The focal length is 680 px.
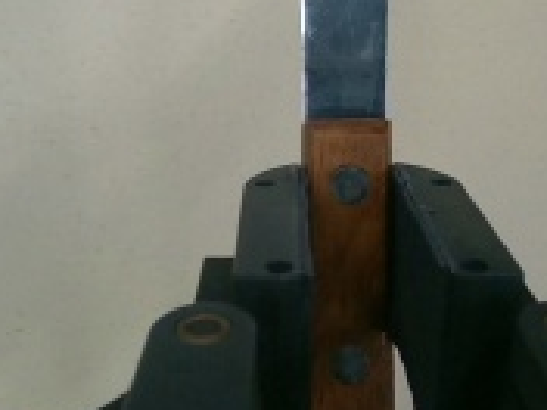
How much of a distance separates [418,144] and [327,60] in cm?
10.7

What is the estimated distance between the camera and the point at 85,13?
0.179m

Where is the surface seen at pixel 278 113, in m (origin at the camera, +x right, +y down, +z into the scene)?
(0.001, -0.026, 0.187)

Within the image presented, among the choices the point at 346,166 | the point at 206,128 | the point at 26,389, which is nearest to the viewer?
the point at 346,166

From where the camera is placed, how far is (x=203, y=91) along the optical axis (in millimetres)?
183

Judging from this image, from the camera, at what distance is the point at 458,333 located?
7.2 cm

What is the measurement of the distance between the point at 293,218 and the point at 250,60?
0.370ft

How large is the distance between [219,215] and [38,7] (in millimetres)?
72

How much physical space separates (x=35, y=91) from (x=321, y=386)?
0.117m

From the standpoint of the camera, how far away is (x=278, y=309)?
0.072 m

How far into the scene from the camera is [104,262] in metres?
0.169

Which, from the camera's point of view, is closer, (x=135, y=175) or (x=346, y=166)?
(x=346, y=166)

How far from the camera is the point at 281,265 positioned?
7.4 cm

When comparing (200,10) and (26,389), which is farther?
(200,10)

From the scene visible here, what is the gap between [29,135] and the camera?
0.559ft

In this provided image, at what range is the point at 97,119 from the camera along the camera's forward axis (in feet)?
0.575

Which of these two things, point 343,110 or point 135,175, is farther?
point 135,175

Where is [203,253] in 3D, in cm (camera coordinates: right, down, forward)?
(-1.8, 1.2, 17.6)

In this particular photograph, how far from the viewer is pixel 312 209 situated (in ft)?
0.306

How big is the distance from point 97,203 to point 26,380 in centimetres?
4.5

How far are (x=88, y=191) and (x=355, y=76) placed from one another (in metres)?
0.098

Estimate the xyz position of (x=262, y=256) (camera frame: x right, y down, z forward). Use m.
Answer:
(-0.001, 0.006, 0.075)

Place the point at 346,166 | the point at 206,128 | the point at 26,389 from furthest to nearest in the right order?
the point at 206,128
the point at 26,389
the point at 346,166
